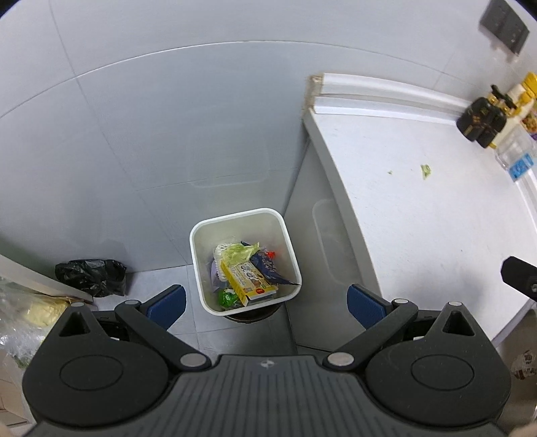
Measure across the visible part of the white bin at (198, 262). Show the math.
True span ~ 20.4 cm
Edge pixels: (194, 272), (294, 252)
Span in the image = sqrt((294 - 194)**2 + (272 - 252)**2) = 102 px
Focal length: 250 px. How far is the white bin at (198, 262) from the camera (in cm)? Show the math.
Distance from the camera = focal length * true span / span in the image = 250 * 20.4 / 102 = 50.0 cm
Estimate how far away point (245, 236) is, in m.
0.573
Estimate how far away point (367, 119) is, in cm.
33.8
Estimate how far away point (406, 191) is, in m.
0.292
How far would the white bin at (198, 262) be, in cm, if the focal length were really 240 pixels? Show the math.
Distance from the camera = focal length * true span / span in the image = 240 * 20.4 / 102 = 48.0 cm
